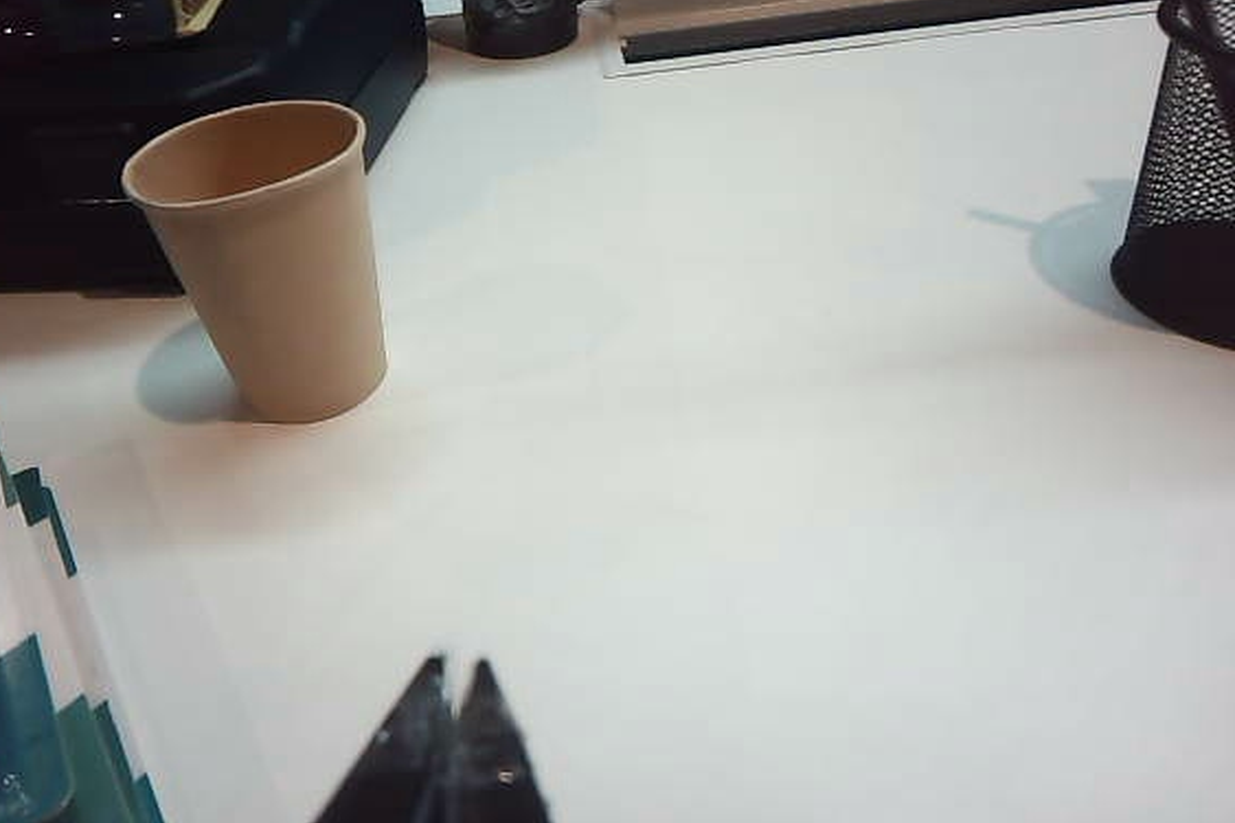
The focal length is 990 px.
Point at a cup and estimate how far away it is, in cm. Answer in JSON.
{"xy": [264, 255], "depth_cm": 30.4}
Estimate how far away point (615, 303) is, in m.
0.387
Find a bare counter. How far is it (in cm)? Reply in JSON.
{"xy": [709, 433], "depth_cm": 32.0}
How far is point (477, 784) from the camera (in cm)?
7.9
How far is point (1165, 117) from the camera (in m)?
0.324
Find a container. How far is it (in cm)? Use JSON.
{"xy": [1185, 167], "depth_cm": 32.0}
